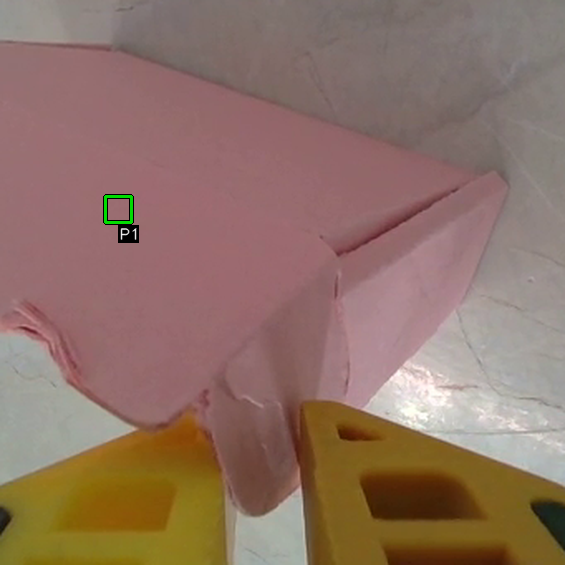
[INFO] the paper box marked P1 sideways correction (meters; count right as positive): -0.023
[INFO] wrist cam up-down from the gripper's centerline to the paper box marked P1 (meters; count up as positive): +0.027
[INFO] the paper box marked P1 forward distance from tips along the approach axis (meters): 0.020
